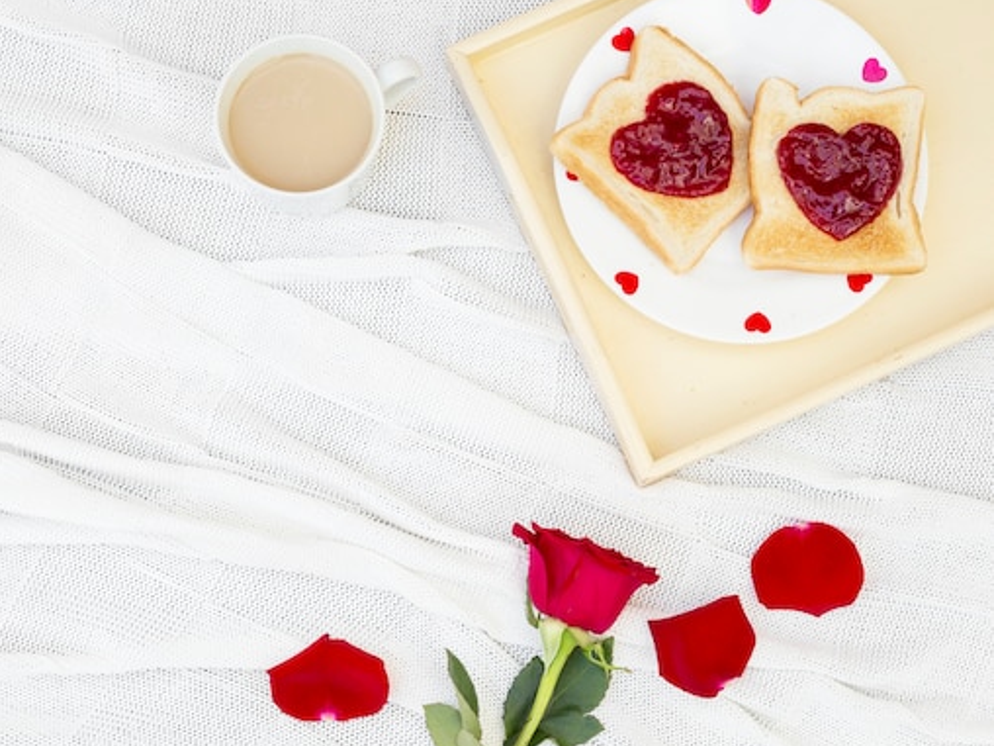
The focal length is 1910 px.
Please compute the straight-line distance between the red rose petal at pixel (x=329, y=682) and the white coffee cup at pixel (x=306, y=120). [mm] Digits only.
320

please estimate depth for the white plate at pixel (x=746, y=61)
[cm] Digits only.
111

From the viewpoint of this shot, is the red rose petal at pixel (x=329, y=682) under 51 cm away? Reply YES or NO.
NO

